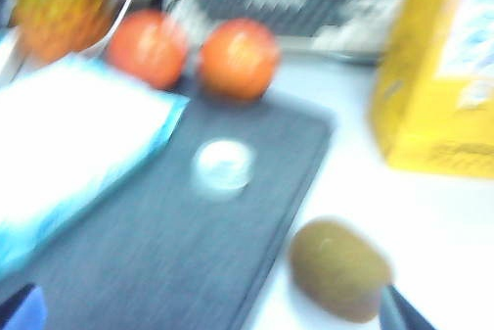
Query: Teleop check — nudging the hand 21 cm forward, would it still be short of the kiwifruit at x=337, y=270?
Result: no
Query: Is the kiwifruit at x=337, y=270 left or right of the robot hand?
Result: right
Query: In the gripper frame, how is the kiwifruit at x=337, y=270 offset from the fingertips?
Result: right: 6.0 cm, down: 13.4 cm and forward: 12.5 cm
